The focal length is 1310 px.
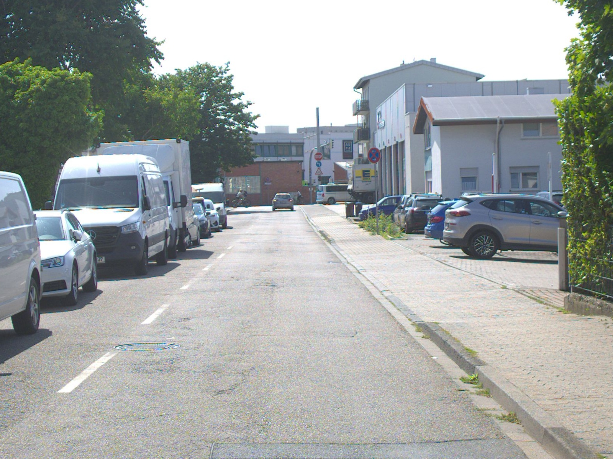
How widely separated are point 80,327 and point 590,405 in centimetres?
856

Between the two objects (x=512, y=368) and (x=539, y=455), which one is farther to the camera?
(x=512, y=368)

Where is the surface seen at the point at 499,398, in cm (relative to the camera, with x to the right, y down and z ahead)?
(150, 131, 1025)

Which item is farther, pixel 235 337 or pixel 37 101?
pixel 37 101

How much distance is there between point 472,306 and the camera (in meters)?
18.6

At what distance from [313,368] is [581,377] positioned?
260 cm

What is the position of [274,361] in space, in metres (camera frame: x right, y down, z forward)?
(-0.31, 1.26, 12.56)

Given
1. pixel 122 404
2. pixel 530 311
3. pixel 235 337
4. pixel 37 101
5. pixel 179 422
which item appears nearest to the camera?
pixel 179 422

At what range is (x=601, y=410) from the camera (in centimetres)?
895

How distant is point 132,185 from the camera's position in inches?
1130

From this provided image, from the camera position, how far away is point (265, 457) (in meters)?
7.79

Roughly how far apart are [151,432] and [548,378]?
3.43 m

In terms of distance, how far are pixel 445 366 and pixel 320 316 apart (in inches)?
209

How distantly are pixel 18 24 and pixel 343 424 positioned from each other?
42.7 m

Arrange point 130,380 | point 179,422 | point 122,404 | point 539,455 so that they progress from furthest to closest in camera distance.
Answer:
1. point 130,380
2. point 122,404
3. point 179,422
4. point 539,455

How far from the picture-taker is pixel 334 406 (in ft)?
32.4

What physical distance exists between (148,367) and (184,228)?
22.5m

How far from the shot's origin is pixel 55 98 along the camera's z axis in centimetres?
3743

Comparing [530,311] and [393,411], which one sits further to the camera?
[530,311]

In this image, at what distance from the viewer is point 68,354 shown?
43.7ft

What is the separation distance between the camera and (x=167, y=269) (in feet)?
94.6

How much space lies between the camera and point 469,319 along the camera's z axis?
16805 millimetres

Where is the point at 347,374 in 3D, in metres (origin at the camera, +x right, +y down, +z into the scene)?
(0.36, 1.28, 11.64)
